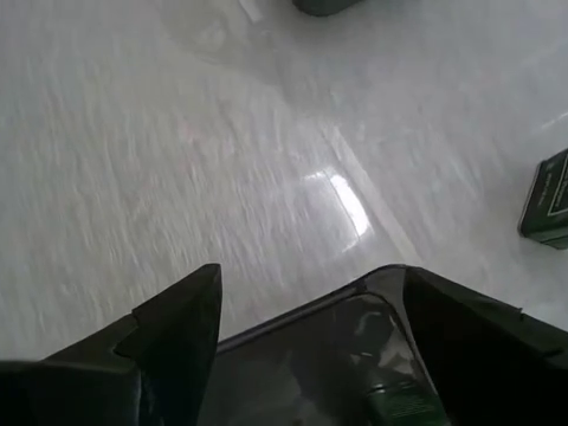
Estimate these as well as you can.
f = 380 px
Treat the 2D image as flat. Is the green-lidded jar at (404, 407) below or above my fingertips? below
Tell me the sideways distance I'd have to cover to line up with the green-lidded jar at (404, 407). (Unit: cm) right 6.7
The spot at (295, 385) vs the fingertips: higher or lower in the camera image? lower
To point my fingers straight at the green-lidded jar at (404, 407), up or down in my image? down
